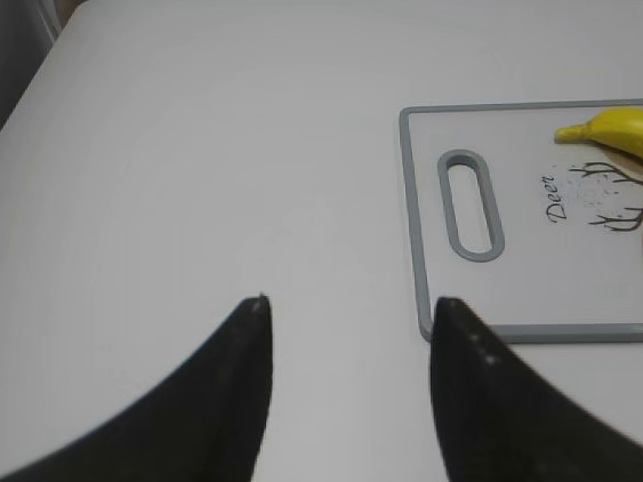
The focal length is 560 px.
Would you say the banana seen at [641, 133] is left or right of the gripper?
I'd say right.

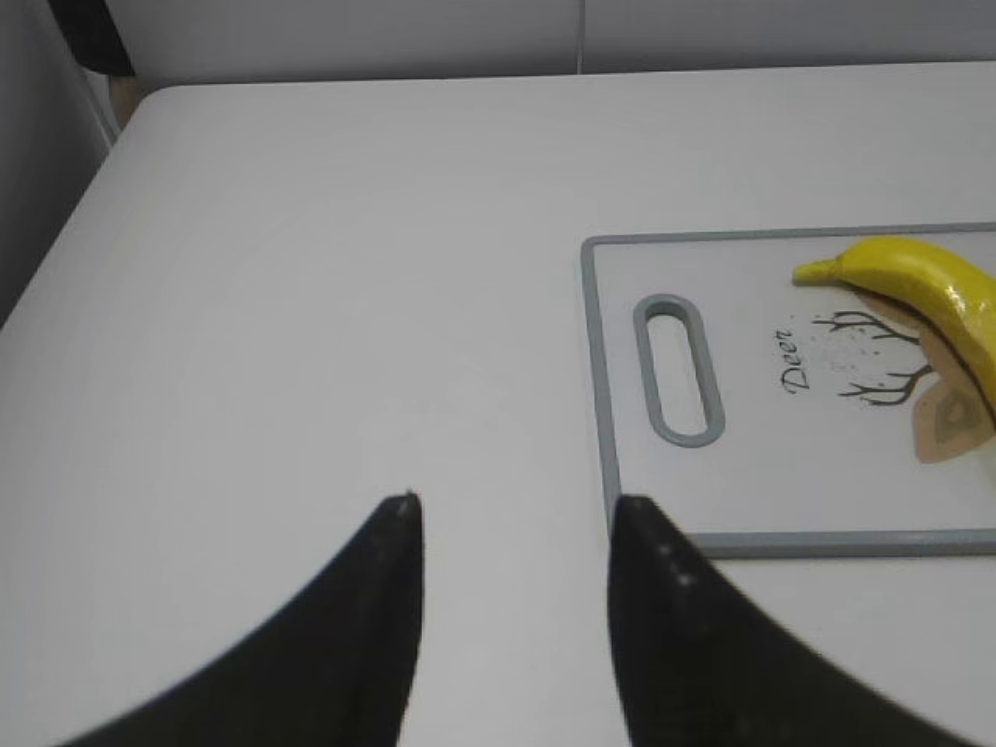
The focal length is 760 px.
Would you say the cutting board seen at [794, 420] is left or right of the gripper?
I'd say right.

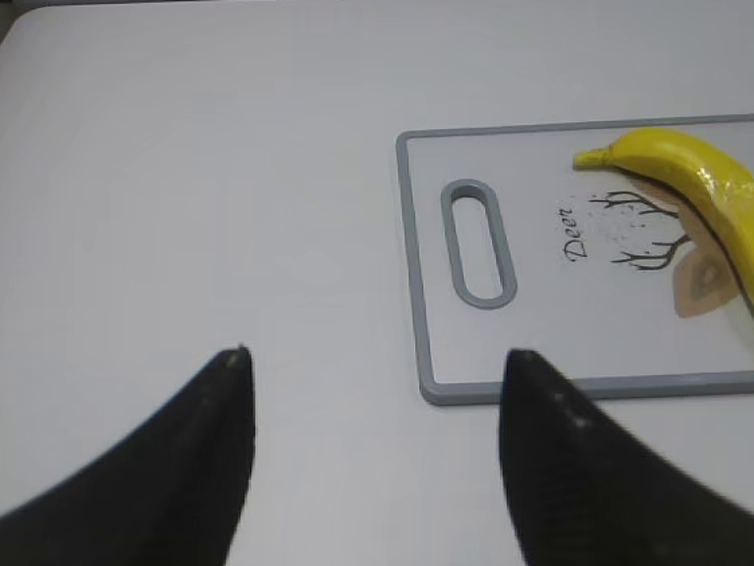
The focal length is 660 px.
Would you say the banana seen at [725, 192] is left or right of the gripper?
I'd say right.

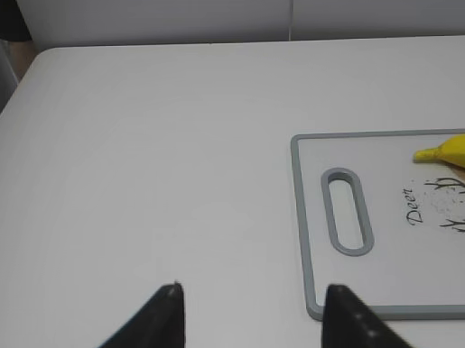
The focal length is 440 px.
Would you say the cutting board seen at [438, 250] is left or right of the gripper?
I'd say right.

